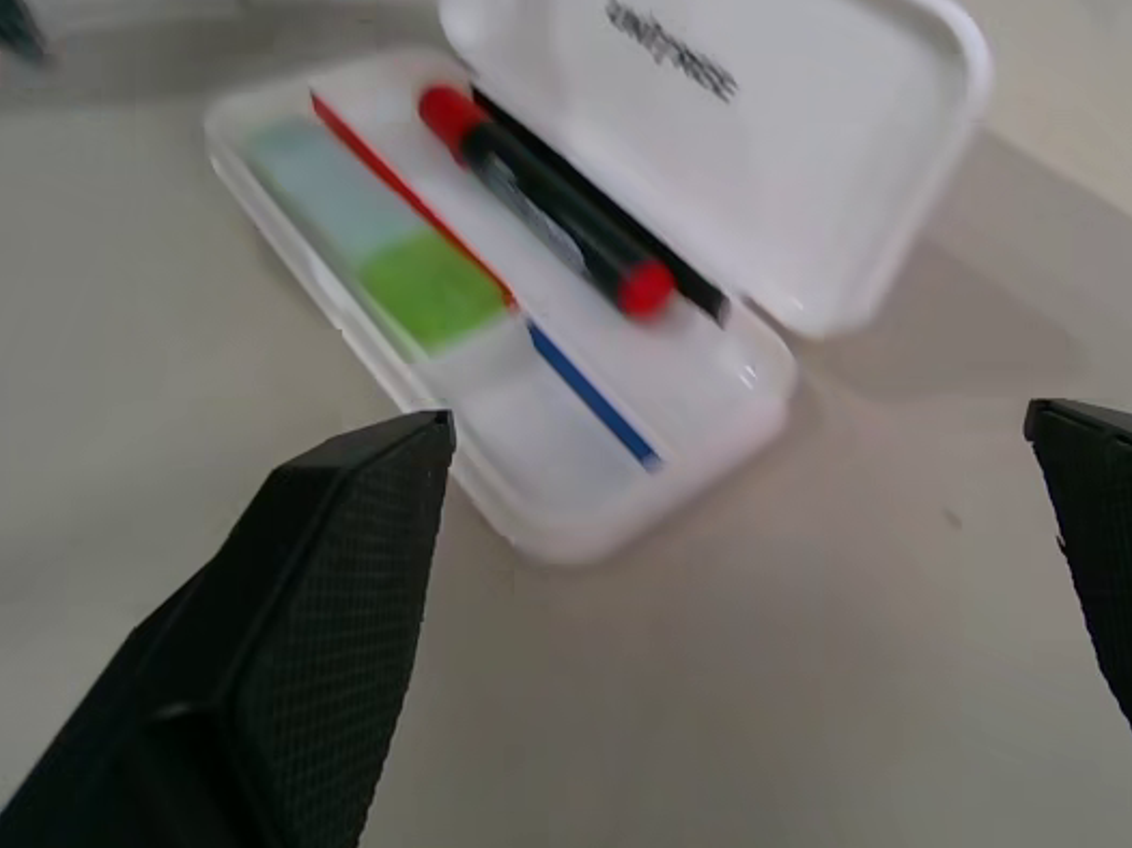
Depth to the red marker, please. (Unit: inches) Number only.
10.3
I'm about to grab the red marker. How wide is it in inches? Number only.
0.7
